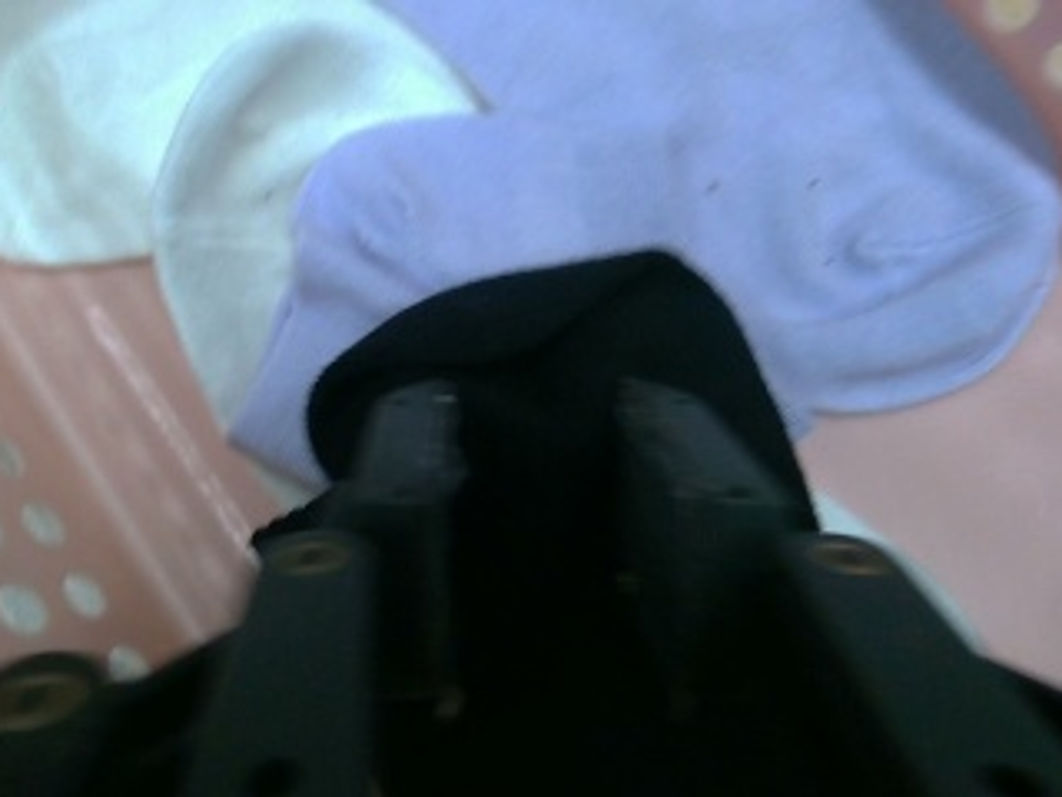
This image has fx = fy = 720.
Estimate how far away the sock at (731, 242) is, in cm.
13.5
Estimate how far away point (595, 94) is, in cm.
14.5
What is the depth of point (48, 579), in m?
0.121
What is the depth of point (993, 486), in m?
0.135
